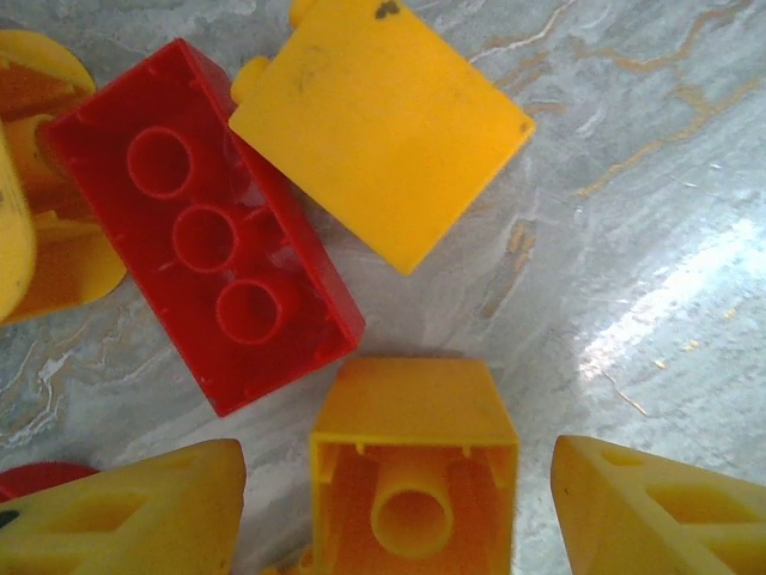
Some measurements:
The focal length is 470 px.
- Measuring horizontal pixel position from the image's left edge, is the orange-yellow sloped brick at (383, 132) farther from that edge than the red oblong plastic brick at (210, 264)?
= yes
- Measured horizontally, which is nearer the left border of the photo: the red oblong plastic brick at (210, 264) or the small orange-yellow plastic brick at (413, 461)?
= the red oblong plastic brick
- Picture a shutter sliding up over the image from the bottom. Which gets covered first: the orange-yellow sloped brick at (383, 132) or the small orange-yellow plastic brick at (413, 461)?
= the small orange-yellow plastic brick
